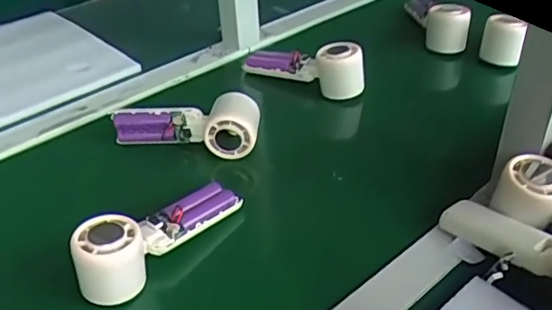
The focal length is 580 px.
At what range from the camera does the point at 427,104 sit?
83.6 centimetres

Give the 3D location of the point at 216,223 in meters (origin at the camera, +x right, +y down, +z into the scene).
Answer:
(-0.056, 0.064, 0.548)

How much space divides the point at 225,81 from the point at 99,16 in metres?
0.321

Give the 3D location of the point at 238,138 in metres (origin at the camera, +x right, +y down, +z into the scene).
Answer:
(-0.040, -0.018, 0.625)

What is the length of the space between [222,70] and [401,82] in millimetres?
249

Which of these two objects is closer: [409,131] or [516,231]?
[516,231]

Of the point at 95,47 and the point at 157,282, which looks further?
the point at 95,47

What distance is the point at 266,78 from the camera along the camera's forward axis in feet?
2.556

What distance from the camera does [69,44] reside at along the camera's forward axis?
85.9 cm

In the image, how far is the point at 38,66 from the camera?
2.698 feet

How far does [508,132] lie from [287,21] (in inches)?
18.67

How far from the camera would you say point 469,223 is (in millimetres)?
520

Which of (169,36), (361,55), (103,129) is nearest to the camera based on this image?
(103,129)

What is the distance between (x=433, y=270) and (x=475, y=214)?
6.8 centimetres

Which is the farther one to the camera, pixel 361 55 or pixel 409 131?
pixel 409 131

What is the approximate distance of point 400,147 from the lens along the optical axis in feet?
2.747

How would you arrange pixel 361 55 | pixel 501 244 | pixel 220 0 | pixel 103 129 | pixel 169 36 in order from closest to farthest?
1. pixel 501 244
2. pixel 103 129
3. pixel 361 55
4. pixel 220 0
5. pixel 169 36

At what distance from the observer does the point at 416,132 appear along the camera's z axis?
837 millimetres

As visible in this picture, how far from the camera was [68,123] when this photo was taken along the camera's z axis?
2.297 ft

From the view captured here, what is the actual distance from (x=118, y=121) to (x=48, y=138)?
0.096 m

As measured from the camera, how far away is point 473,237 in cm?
51.0

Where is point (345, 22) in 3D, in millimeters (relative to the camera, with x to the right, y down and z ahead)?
(120, -226, 1001)

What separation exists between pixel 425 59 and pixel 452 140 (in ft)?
0.478
